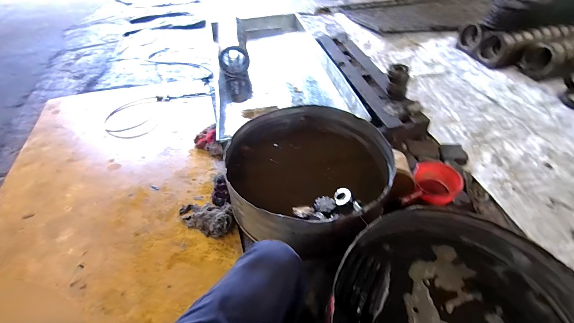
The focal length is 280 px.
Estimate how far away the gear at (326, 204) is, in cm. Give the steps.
Edges: (313, 205), (336, 205)
Physical size ≈ 6.8 cm
Apparent size = 336 - 313 = 23 px
Distance = focal length × physical size / apparent size = 280 × 6.8 / 23 = 82.8 cm
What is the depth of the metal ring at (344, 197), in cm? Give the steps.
Edges: (342, 187), (342, 205)
Physical size ≈ 5.5 cm
Apparent size = 205 - 187 = 18 px
Distance = focal length × physical size / apparent size = 280 × 5.5 / 18 = 85.6 cm
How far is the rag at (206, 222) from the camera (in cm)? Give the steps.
Edges: (182, 220), (234, 218)
Physical size ≈ 20.5 cm
Apparent size = √((234 - 182)² + (220 - 218)²) = 52 px
Distance = focal length × physical size / apparent size = 280 × 20.5 / 52 = 110.4 cm
